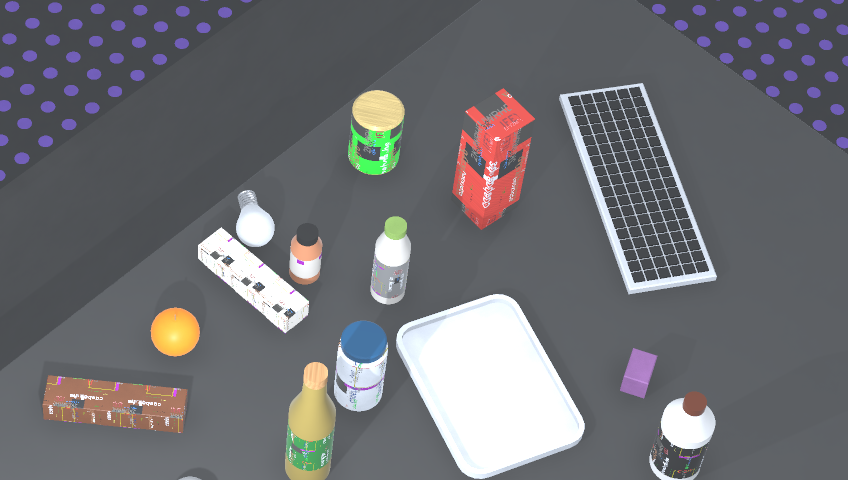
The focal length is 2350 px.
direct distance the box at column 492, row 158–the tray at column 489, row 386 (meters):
0.31
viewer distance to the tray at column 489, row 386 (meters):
3.20
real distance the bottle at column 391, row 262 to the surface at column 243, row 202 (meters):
0.25
